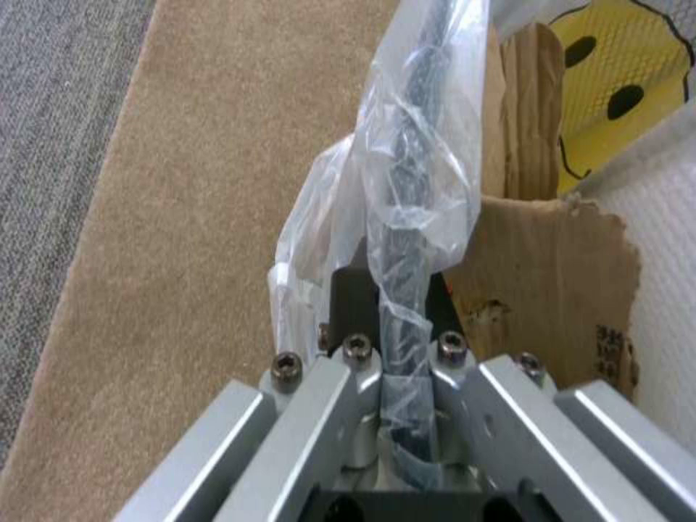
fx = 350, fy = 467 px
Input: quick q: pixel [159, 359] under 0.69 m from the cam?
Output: Yes.
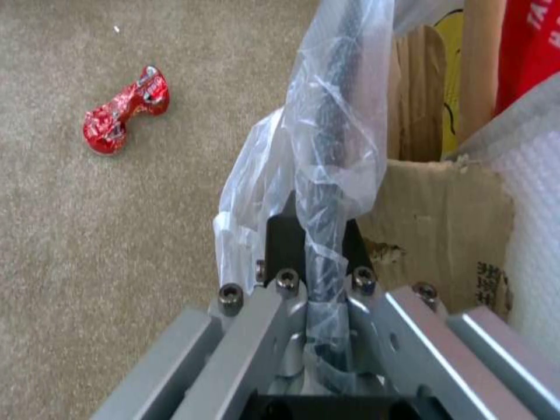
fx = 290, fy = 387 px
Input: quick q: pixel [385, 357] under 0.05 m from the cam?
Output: No.
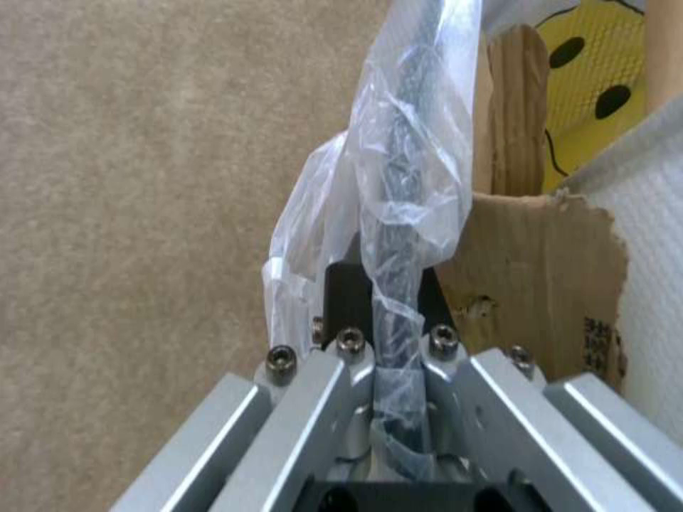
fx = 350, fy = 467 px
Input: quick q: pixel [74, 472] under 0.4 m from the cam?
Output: Yes.
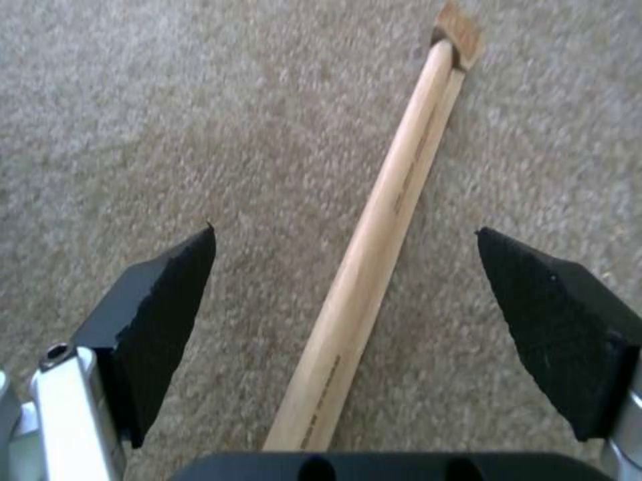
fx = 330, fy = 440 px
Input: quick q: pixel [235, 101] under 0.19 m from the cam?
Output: Yes.
